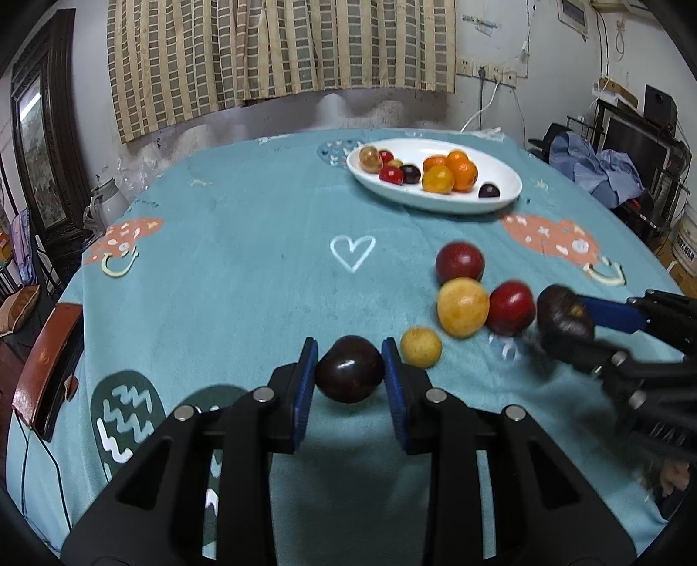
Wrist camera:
At what distance from the camera does the surface at (191, 304) appear? (in mm) A rough figure will do. Answer: 202 mm.
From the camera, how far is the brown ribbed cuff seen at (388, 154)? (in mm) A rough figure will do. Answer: Not in view.
Compute the norm of the vector from the surface at (522, 196) to the dark plum seen at (349, 368). (in mm) A rough figure will do. Answer: 380 mm.
Find a small yellow fruit and give the pixel. Answer: (421, 346)
between the teal patterned cloth seen at (243, 270) and the surface at (228, 349) which is further from camera Answer: The teal patterned cloth seen at (243, 270).
distance the surface at (202, 364) and the surface at (259, 90)
(in mm) A rough figure will do. Answer: 947 mm.
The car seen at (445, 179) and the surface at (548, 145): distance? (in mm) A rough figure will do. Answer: No car in this image.
